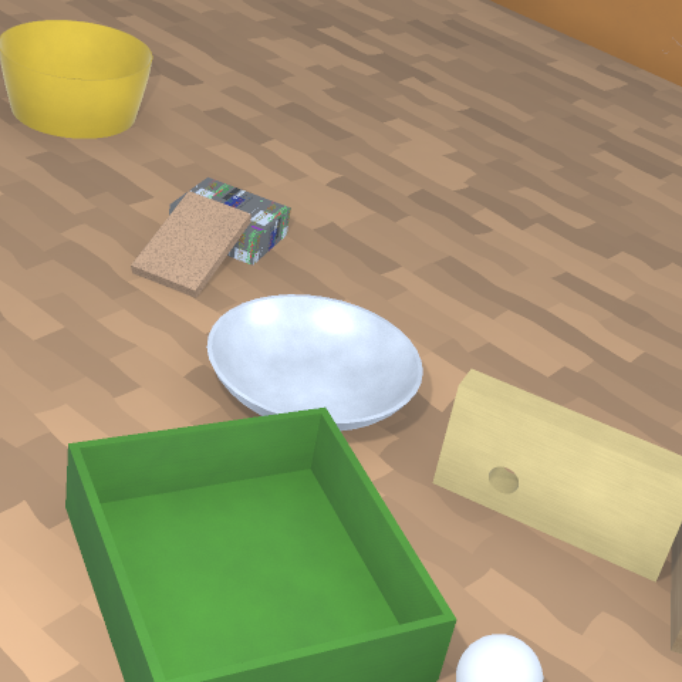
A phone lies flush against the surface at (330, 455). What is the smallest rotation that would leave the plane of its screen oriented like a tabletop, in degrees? Approx. 90°
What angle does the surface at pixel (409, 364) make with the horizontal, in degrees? Approx. 57°
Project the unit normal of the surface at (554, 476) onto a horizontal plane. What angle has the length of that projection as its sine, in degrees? Approx. 90°
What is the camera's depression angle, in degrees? Approx. 34°
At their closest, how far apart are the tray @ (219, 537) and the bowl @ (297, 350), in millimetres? Approx. 4 millimeters
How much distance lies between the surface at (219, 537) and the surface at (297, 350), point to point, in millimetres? Approx. 187 millimeters
